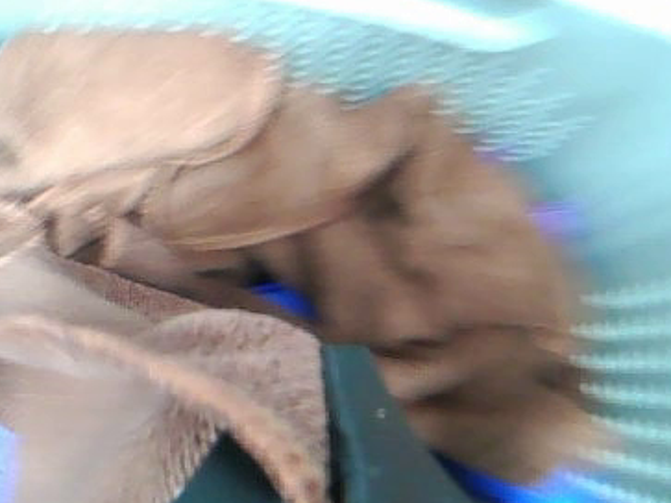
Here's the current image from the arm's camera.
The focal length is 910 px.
camera range to pixel (348,154) (centimeters): 29
pixel (538,422) camera depth (centimeters): 30
pixel (503,211) depth value (centimeters): 30
pixel (392,259) depth value (centimeters): 30
depth of pixel (549,24) (centimeters): 23
